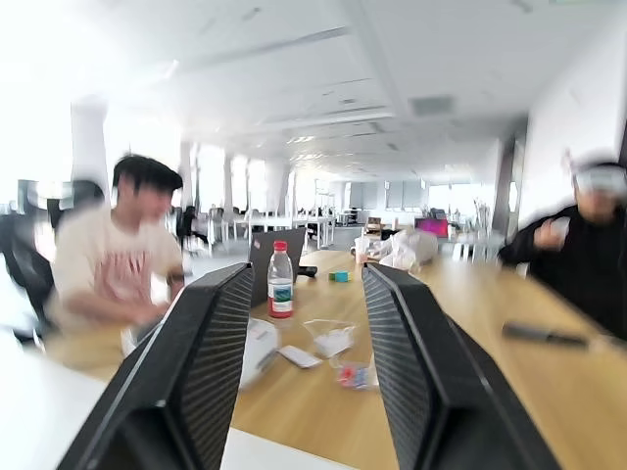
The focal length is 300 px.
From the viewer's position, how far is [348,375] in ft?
1.775

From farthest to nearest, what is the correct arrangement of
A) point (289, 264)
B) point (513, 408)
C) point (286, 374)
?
point (289, 264), point (286, 374), point (513, 408)

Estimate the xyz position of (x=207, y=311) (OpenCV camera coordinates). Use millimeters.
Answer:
(-23, 13, 65)

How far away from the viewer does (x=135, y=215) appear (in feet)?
3.307

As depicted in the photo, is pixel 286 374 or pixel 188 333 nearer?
pixel 188 333

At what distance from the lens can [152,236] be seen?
1.050 meters

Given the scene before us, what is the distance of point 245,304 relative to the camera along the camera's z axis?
89 mm

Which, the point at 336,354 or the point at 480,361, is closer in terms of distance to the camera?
the point at 480,361

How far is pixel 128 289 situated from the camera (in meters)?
0.978

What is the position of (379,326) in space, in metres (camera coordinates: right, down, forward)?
(0.018, 0.020, 0.080)

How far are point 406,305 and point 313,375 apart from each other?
0.534m

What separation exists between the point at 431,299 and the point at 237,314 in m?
0.050

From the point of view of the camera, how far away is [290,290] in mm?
815

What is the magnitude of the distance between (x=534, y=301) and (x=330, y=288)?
0.670 m

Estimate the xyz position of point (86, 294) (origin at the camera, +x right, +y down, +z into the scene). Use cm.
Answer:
(-65.9, 12.4, 87.4)

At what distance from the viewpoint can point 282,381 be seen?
0.539 meters

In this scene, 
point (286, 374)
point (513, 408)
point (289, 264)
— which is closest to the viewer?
point (513, 408)

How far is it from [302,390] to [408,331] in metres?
0.502

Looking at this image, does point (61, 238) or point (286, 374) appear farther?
point (61, 238)

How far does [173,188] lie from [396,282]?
45.50 inches

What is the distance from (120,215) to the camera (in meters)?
0.991

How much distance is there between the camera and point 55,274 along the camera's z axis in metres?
0.880

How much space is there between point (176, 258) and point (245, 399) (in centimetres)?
79.1
